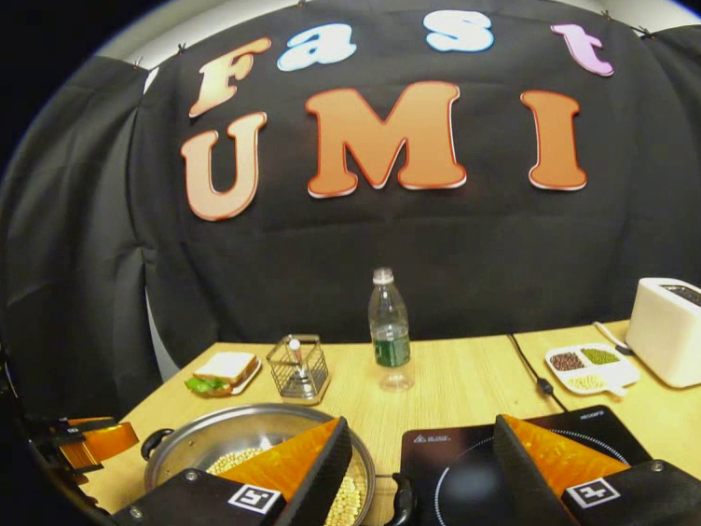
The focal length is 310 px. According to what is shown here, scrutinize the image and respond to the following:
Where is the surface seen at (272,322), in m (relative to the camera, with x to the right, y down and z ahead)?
(-0.206, 0.166, 0.741)

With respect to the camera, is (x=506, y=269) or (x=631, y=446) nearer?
(x=631, y=446)

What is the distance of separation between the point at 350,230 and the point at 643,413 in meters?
0.676

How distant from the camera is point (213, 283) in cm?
75.1

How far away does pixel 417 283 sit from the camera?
648 mm

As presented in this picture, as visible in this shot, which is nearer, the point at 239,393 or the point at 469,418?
the point at 469,418

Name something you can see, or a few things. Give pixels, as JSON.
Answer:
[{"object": "black cord", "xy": [541, 381]}, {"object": "white toaster", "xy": [680, 328]}]

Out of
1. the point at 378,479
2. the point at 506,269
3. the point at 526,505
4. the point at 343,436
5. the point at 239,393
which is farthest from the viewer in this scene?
the point at 506,269

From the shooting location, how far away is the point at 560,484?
0.051 meters

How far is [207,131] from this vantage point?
670 mm

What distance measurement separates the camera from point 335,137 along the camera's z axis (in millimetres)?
624

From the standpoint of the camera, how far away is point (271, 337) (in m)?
0.750

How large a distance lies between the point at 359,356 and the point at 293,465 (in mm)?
526

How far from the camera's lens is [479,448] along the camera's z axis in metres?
0.233

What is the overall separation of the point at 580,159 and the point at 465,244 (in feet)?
1.270

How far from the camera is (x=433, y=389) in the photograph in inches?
16.98

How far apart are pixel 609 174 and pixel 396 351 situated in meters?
0.694

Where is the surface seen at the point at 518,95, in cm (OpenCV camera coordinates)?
(35.9, -47.2, 51.8)
